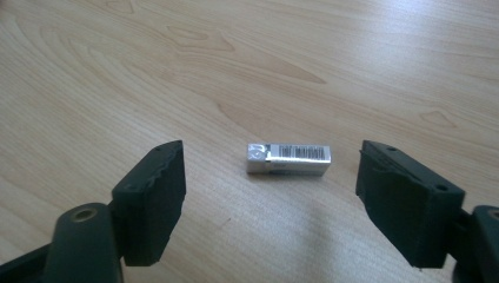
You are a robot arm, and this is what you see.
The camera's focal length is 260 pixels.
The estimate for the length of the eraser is 4.3 centimetres.
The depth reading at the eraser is 13.1 centimetres.
